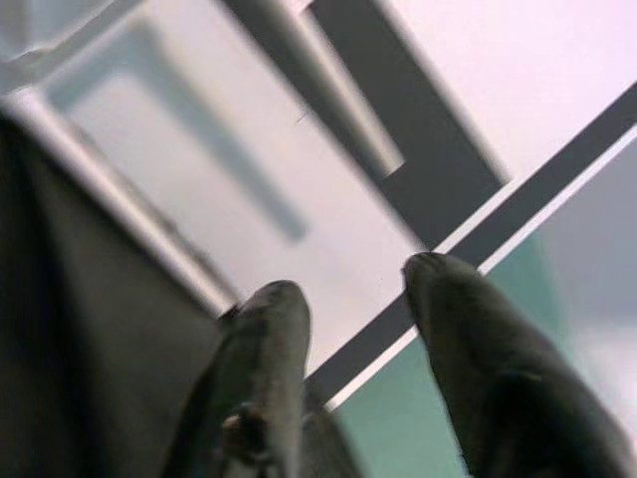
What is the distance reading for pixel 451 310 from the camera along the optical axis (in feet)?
0.240

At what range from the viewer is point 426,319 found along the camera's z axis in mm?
83

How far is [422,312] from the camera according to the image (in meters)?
0.085

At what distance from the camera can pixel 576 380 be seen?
59 millimetres

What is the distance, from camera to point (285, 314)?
0.076m

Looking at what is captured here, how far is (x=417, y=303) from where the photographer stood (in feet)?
0.294

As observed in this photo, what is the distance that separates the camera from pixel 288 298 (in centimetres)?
8.4

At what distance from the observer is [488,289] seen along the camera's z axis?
74 millimetres
